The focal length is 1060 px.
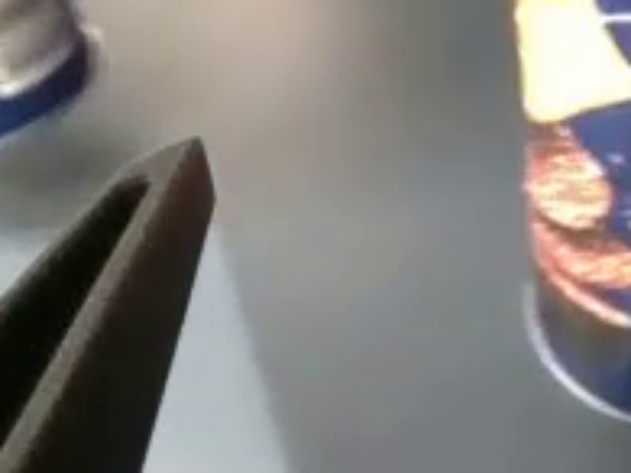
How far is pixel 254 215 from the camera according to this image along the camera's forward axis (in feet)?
0.966

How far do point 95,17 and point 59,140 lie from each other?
0.055m

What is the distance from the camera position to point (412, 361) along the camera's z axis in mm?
258

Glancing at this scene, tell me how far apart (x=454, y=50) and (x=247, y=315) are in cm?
10.6

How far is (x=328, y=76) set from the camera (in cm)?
32.3

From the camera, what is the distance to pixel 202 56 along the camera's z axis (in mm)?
337

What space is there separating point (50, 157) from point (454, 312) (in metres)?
0.128

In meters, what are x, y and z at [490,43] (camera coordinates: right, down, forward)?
(0.054, -0.059, 0.319)

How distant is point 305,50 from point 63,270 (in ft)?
0.774

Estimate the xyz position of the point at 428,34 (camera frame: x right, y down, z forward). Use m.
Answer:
(0.036, -0.063, 0.326)

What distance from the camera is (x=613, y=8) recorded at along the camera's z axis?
14.2 centimetres

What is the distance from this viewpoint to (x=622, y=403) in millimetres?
219

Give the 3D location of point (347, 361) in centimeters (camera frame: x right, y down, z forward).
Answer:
(0.9, 3.0, 26.2)

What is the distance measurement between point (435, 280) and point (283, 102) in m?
0.080

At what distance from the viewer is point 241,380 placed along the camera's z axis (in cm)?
26.3

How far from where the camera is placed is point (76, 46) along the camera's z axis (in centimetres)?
28.3

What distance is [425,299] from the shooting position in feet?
0.879

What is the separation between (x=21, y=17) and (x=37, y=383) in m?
0.183
